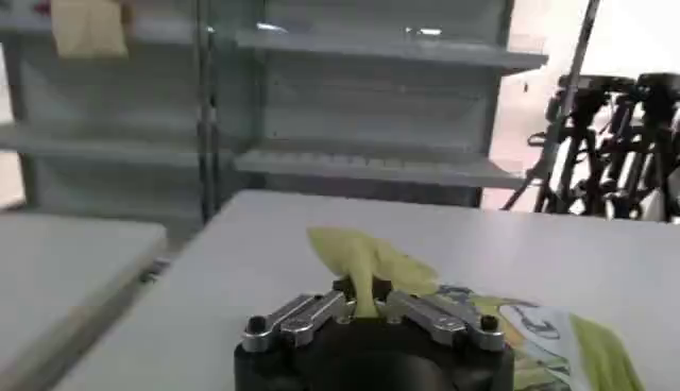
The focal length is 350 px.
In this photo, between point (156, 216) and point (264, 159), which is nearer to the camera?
point (264, 159)

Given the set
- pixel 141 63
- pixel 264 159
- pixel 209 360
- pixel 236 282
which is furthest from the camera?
pixel 141 63

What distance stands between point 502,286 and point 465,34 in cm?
121.6

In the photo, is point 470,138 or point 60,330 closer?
point 60,330

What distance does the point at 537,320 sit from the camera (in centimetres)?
33.6

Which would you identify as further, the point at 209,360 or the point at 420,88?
the point at 420,88

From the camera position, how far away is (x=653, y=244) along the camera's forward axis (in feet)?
1.735

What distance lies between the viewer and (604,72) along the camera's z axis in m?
1.543

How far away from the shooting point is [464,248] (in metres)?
0.475

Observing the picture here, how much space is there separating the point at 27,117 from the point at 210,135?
98.9 cm

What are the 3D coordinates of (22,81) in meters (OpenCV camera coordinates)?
(-1.231, -0.458, 1.348)

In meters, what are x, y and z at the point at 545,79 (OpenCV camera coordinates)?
(0.820, -0.484, 1.395)

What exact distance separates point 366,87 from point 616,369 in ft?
4.015

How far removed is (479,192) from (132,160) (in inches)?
50.40

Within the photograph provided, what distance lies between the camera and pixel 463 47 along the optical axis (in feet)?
3.203

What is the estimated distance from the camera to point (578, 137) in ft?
3.927

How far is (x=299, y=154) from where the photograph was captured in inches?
46.66

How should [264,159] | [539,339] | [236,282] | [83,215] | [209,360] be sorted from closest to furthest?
[209,360] → [539,339] → [236,282] → [264,159] → [83,215]

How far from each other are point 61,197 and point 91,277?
4.835 ft

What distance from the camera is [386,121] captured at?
4.581ft

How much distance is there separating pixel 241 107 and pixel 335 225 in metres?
0.808

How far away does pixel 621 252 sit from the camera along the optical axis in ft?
1.627

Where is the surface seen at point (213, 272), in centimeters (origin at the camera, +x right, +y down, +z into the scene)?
(-13.8, 7.8, 37.7)
